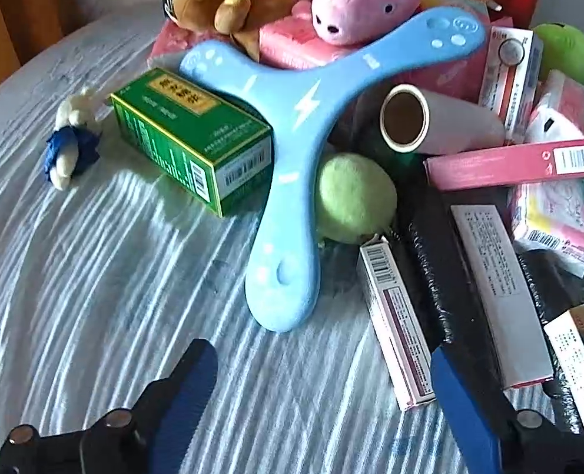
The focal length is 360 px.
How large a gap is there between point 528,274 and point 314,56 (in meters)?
0.22

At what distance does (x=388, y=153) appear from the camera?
0.25m

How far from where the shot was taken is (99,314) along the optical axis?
21.2 centimetres

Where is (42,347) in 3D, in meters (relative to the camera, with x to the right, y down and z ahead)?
(-0.172, 0.072, 0.195)

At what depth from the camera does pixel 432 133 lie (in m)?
0.21

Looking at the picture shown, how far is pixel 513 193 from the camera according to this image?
245mm

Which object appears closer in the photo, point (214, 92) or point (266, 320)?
point (266, 320)

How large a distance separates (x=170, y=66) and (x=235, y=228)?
7.31 inches

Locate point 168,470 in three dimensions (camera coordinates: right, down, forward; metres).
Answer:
(-0.031, 0.056, 0.071)

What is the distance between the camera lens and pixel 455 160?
232mm

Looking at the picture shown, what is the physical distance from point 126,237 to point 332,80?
182 millimetres

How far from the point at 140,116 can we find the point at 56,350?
0.18 metres

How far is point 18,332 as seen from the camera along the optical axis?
19.9 centimetres

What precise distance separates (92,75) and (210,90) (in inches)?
9.55

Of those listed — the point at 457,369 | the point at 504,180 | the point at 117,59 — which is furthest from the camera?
the point at 117,59

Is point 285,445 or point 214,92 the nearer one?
point 285,445

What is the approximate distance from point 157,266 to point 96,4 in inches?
27.11

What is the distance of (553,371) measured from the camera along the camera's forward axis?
168mm

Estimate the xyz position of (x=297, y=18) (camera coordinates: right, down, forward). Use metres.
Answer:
(0.001, -0.192, 0.276)

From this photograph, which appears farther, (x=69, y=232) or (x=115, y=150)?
(x=115, y=150)

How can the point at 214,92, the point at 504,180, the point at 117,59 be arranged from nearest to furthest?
1. the point at 504,180
2. the point at 214,92
3. the point at 117,59

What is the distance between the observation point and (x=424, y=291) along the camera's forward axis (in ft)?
0.67

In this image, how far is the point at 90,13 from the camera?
0.58 metres
